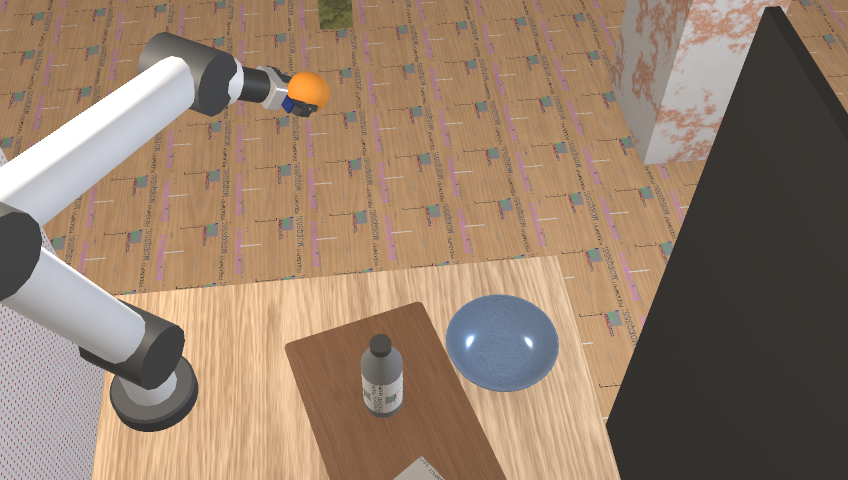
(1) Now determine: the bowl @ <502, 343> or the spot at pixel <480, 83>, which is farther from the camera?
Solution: spot at pixel <480, 83>
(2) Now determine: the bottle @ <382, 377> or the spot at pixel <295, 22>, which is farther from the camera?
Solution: spot at pixel <295, 22>
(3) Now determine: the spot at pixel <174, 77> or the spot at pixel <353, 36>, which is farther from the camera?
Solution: spot at pixel <353, 36>
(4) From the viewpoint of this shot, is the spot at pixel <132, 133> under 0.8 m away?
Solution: no
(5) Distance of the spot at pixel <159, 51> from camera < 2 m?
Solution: yes
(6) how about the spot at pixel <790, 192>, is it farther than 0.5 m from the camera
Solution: yes
